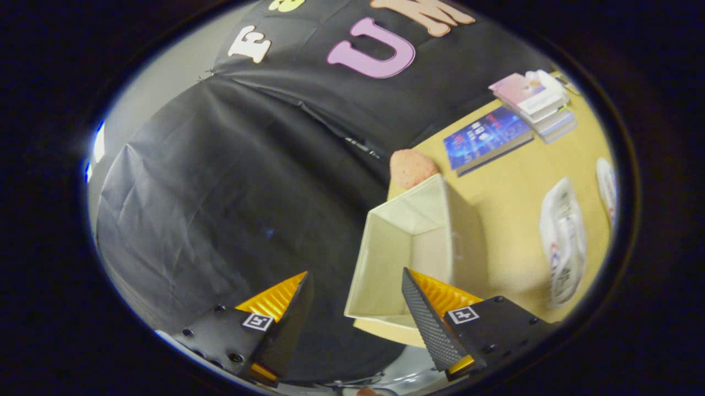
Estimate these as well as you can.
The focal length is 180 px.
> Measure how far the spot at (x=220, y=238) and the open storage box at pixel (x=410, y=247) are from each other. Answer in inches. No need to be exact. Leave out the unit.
23
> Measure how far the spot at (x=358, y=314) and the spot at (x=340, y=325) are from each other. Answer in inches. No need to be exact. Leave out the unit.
14
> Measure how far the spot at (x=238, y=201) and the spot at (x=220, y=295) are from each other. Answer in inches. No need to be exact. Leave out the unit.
15
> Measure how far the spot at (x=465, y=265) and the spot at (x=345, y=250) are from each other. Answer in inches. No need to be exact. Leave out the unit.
19
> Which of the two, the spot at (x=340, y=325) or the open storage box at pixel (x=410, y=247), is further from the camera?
spot at (x=340, y=325)
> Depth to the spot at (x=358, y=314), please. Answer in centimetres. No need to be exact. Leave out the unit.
27
